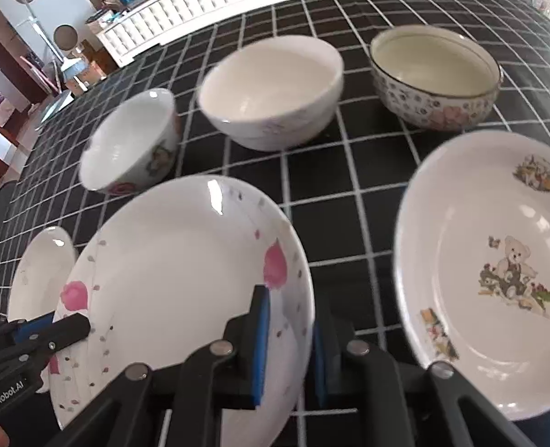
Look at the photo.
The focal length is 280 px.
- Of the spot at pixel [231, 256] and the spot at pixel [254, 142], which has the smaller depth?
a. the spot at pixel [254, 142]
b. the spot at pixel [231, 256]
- b
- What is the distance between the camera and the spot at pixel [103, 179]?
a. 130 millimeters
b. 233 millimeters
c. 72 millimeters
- b
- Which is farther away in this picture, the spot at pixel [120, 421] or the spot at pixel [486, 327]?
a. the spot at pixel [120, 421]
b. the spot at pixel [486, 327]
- b
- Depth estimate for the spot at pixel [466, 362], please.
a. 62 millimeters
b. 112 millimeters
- b
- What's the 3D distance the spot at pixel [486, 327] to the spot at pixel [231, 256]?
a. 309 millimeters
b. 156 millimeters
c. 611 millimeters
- b
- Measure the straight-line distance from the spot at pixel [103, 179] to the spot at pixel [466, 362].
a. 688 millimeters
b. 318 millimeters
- b
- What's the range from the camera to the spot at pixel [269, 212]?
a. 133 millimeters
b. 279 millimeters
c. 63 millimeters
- a
